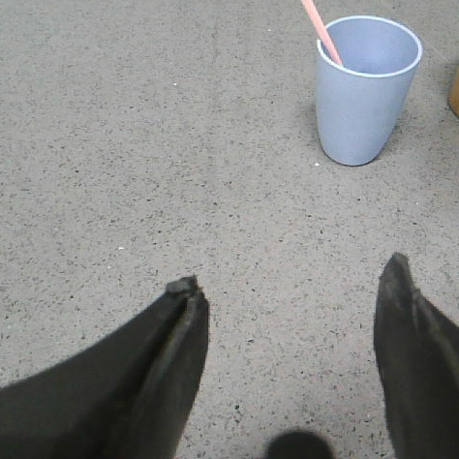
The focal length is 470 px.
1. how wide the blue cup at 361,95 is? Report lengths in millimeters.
Approx. 72 millimeters.
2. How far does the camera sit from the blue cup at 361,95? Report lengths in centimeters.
Approx. 34.4 centimeters.
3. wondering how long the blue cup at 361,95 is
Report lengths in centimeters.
Approx. 11.7 centimeters.
